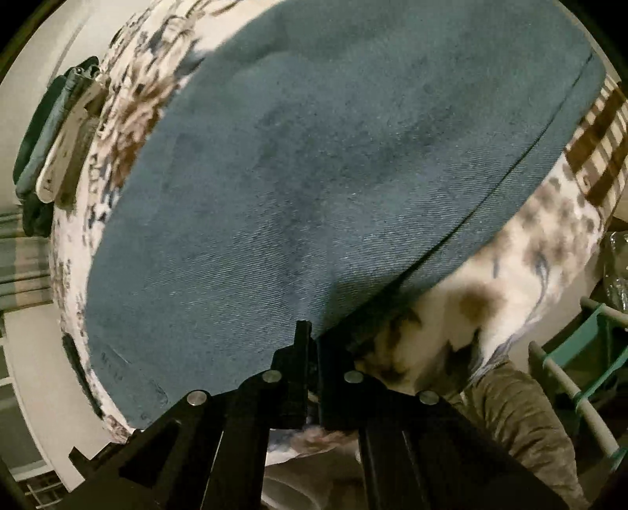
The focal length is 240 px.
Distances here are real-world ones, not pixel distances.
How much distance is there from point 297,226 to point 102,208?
30.0 cm

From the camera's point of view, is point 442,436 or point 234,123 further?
point 234,123

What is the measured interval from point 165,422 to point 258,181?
0.110 metres

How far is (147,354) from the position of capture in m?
0.178

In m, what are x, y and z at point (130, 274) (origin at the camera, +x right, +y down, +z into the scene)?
(-0.152, 0.008, 0.169)

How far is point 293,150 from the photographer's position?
107 mm

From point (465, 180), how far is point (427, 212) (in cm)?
2.3

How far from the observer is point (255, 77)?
110 millimetres

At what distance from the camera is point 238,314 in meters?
0.131

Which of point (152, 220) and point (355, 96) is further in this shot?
point (152, 220)

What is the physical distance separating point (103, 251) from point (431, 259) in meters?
0.273

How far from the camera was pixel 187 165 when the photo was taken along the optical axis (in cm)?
13.3

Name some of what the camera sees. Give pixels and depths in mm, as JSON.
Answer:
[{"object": "jeans", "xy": [314, 188], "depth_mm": 106}]

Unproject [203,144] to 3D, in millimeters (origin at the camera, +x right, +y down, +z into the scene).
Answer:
(-64, -73, 127)

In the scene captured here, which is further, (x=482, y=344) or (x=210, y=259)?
(x=210, y=259)

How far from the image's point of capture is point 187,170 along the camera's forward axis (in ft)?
0.438

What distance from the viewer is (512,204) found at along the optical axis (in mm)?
77

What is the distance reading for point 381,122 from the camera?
9.1 centimetres
